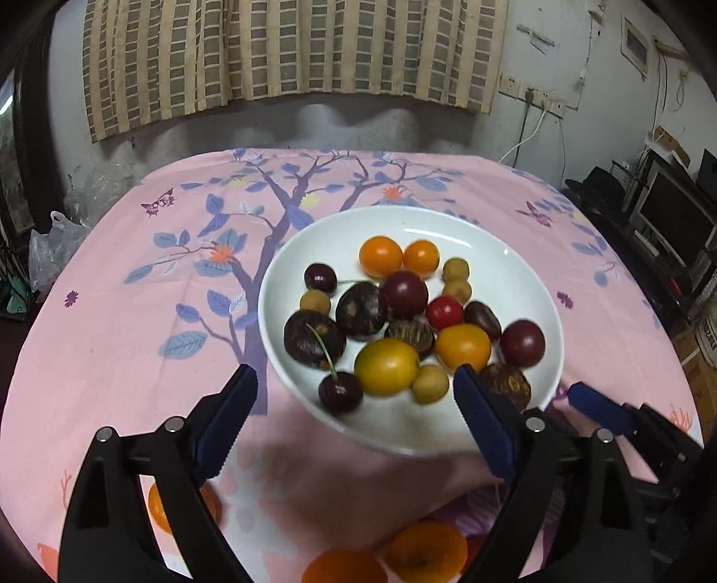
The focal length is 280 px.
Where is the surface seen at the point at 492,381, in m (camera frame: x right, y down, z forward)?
(0.088, 0.055, 0.155)

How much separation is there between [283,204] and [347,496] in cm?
32.4

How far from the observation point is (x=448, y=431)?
0.157 metres

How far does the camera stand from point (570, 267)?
296 millimetres

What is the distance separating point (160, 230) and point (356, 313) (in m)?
0.298

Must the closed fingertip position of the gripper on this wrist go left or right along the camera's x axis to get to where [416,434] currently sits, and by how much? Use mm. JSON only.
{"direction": "right", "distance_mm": 40}

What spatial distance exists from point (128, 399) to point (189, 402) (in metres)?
0.060

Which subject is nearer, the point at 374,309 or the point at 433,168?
the point at 374,309

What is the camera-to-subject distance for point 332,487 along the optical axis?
0.136 metres

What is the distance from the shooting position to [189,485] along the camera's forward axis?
0.149 ft

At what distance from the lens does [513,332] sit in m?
0.178

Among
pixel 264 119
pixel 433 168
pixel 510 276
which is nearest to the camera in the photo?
pixel 510 276

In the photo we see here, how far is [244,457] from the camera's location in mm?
145

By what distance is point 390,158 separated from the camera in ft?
1.520

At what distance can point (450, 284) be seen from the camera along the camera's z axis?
231 millimetres

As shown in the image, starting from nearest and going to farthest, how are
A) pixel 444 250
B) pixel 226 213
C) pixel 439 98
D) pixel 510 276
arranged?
pixel 510 276 → pixel 444 250 → pixel 226 213 → pixel 439 98

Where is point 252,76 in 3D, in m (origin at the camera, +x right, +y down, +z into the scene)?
(-0.264, -0.567, 0.511)

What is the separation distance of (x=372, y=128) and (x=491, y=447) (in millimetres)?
952

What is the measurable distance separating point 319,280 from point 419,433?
138mm

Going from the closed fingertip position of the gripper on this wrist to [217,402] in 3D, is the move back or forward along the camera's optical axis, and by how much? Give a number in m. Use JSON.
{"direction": "back", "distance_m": 0.049}

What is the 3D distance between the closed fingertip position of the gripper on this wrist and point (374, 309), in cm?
6.6

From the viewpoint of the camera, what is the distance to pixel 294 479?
5.43 inches

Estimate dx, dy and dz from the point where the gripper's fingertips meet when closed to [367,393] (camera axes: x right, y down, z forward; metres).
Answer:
(0.008, 0.027, 0.037)

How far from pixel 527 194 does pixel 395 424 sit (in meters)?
0.492

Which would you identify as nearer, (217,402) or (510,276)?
(217,402)

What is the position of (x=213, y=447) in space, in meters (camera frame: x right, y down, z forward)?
(-0.044, 0.048, 0.068)

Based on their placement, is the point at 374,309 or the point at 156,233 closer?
the point at 374,309
